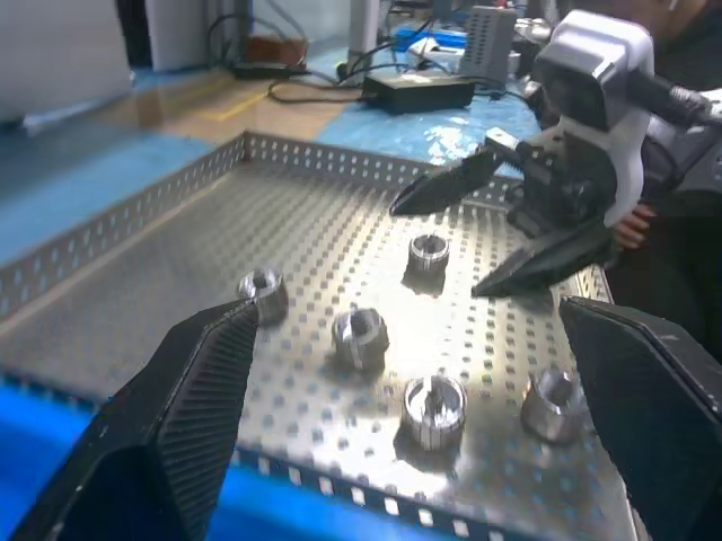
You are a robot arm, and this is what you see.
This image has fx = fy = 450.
Along the viewing direction, how far away is the point at (632,94)? -> 0.205 metres
Please tell me the depth of the point at (573,416) as seen from the camera. -> 0.256 metres
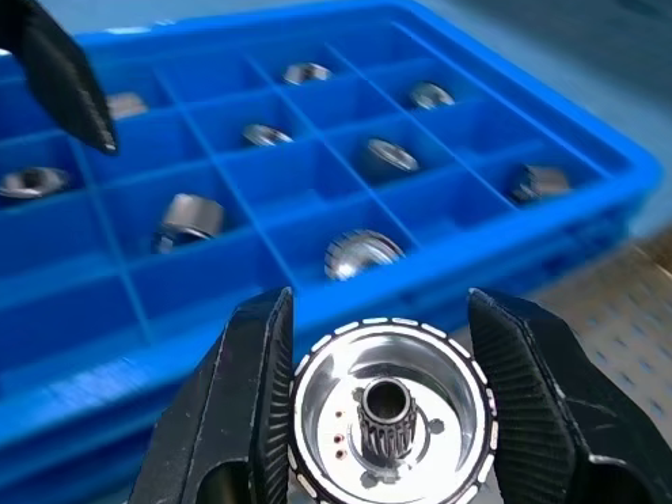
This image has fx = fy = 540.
Along the viewing direction, how far away is the point at (86,173)? -> 0.240 metres
Please tell me the depth of the point at (372,79) as seen from the camera. -> 0.324 metres
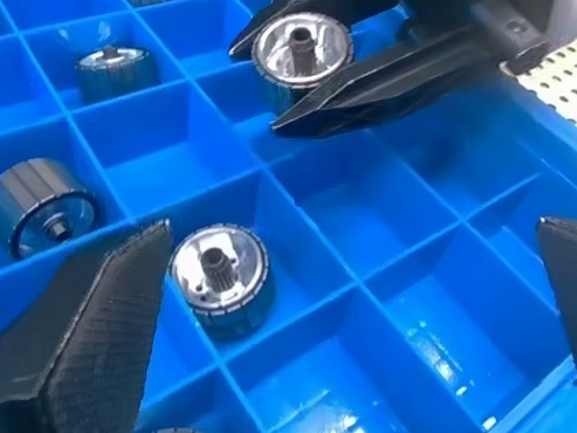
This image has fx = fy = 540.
Along the viewing direction, how far away is the point at (214,163)? -> 0.236 metres
Please tell me the depth of the point at (52,310) as seen from the camera. -> 0.071 metres
